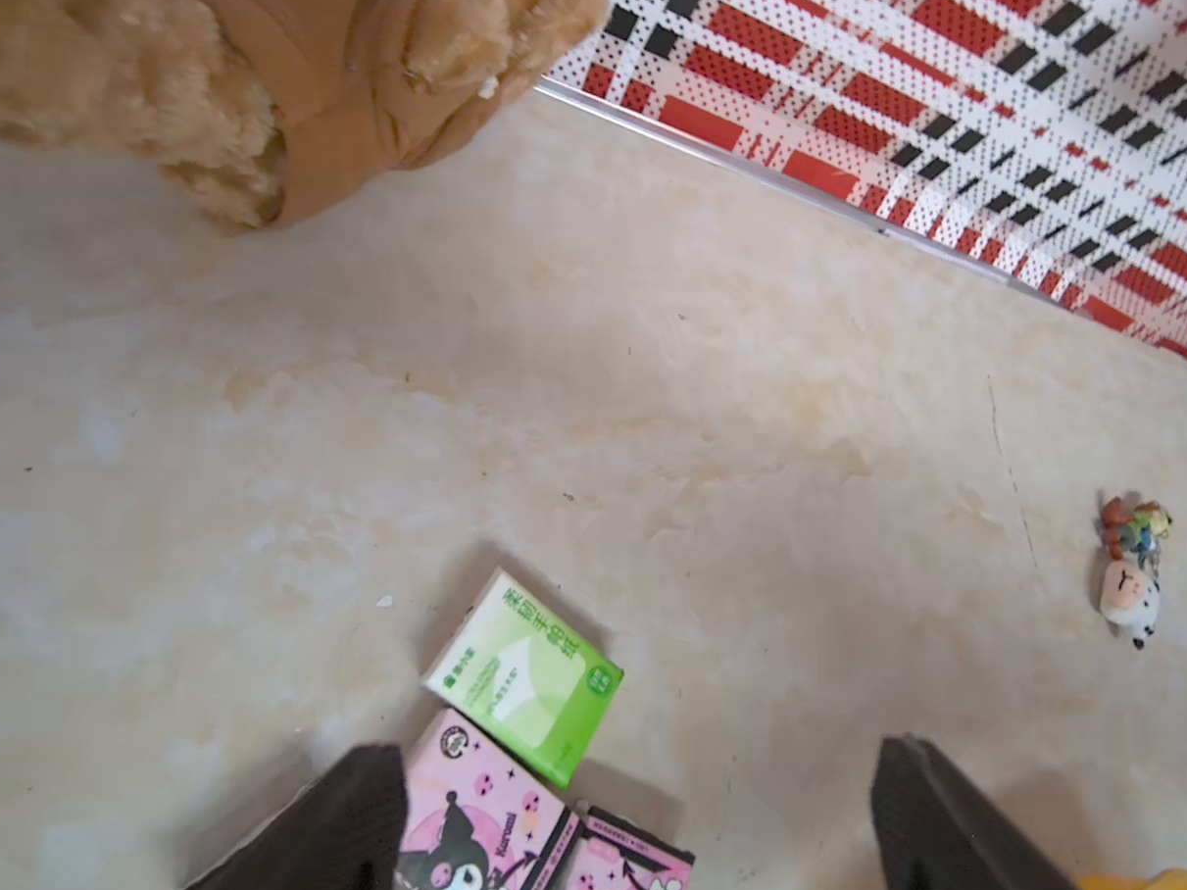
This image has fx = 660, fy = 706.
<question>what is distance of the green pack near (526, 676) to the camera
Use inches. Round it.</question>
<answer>The green pack near (526, 676) sits about 11 in away.</answer>
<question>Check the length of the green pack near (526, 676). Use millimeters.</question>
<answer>Looks like 72 mm.</answer>
